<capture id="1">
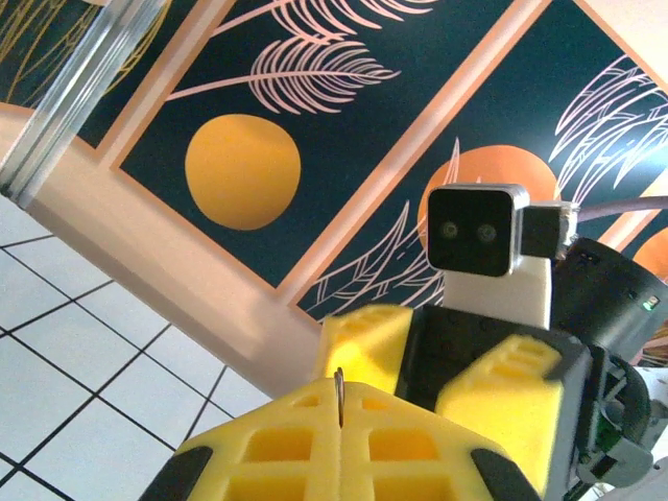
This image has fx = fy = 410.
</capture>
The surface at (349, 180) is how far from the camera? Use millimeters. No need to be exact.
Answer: 640 millimetres
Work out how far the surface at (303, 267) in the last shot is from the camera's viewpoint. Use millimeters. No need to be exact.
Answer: 668 millimetres
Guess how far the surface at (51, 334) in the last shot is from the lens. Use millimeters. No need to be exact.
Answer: 424 millimetres
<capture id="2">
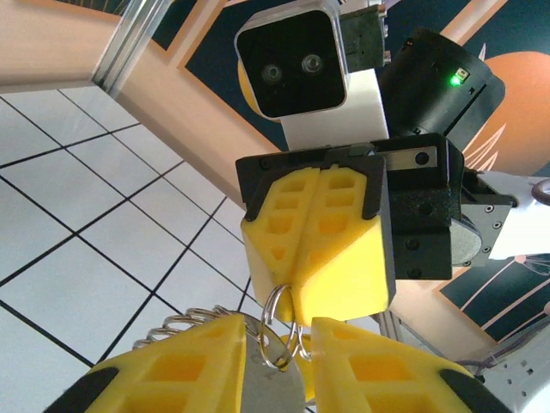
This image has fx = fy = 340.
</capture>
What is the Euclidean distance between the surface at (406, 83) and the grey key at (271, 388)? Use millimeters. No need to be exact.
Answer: 187 millimetres
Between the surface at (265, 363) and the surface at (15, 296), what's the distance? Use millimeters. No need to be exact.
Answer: 268 millimetres
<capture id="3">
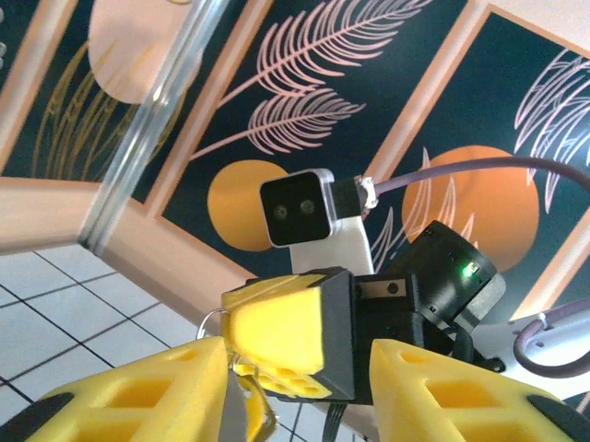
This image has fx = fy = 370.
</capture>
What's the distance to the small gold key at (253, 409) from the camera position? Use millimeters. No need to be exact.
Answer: 133 millimetres
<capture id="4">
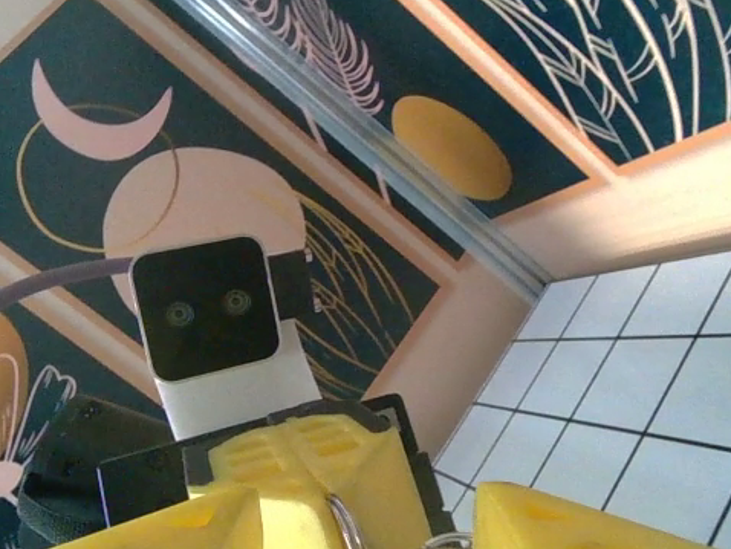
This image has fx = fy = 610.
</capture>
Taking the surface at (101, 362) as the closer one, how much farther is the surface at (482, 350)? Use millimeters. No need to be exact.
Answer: 142 millimetres
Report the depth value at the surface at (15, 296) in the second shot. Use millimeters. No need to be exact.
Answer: 269 millimetres
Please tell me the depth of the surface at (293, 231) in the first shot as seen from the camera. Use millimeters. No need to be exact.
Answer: 656 millimetres
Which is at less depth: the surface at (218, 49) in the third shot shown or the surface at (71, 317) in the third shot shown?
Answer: The surface at (71, 317) in the third shot shown
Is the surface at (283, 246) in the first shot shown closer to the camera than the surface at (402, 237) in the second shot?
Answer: No
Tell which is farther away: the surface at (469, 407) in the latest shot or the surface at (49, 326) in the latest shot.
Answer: The surface at (469, 407) in the latest shot
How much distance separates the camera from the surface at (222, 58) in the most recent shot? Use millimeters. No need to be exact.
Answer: 801 millimetres
